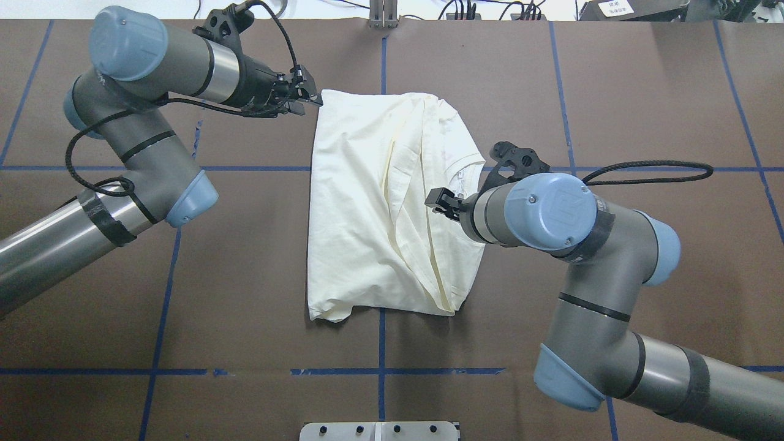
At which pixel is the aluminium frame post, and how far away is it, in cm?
(383, 13), 99.1 cm
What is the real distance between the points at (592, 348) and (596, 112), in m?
0.676
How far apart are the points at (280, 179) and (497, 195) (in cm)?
53.4
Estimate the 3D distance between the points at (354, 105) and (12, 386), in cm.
80.4
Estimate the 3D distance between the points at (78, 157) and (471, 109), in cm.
84.3
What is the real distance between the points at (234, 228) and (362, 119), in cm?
34.5
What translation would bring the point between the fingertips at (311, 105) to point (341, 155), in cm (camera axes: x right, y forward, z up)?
3.4, 15.0, -6.5
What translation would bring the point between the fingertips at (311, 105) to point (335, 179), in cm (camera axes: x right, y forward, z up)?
2.5, 12.1, -11.9
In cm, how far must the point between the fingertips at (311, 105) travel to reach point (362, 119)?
18.1
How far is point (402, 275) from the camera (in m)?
0.792
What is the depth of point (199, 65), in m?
0.513
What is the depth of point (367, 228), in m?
0.818
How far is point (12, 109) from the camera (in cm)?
93.4
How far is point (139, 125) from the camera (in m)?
0.530
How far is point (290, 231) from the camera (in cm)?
84.9
